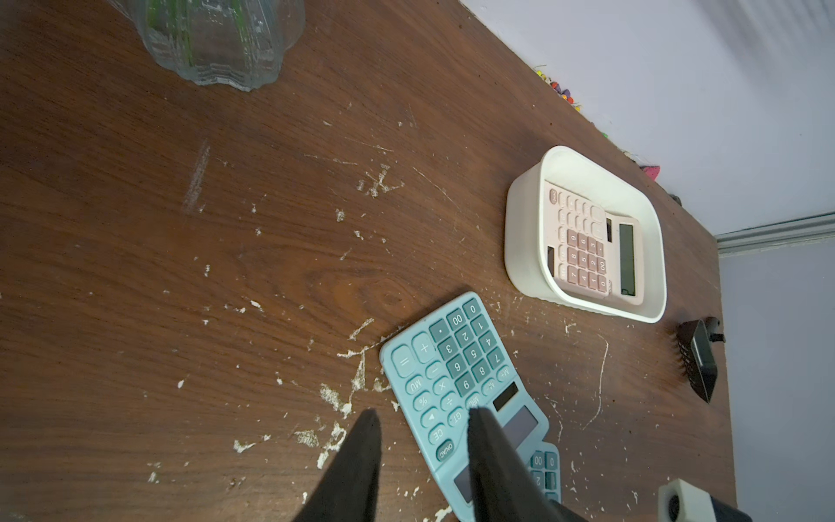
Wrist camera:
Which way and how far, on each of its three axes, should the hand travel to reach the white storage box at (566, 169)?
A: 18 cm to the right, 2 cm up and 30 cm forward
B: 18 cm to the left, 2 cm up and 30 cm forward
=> A
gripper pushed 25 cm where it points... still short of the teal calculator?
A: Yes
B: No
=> B
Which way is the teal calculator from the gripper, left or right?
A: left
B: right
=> B
